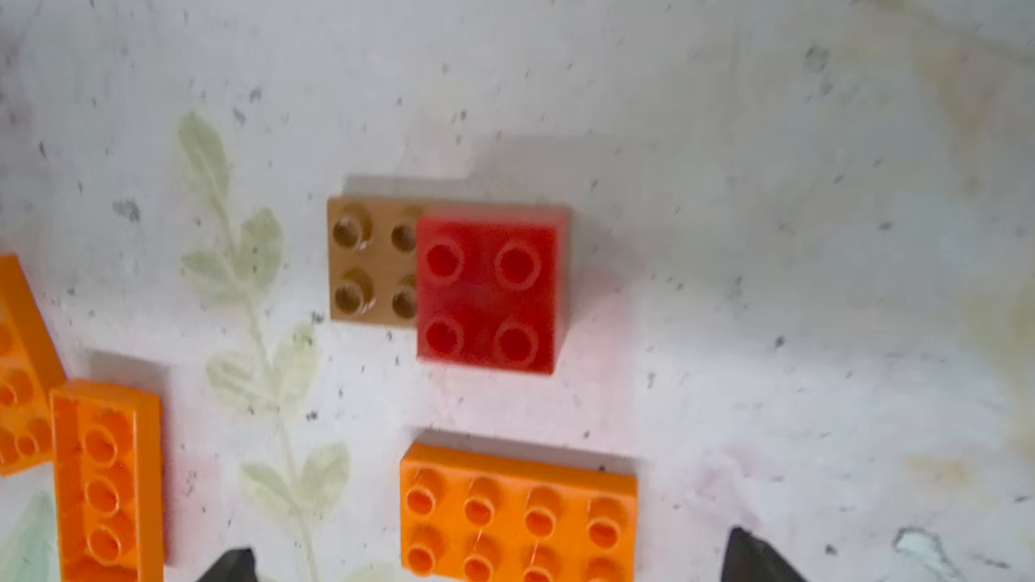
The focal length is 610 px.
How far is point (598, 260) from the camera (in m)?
0.156
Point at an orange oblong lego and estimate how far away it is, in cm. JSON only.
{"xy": [512, 525], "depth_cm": 16.3}
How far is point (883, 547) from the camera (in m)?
0.151
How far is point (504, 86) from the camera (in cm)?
15.4
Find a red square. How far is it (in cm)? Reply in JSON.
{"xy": [493, 252], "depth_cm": 13.1}
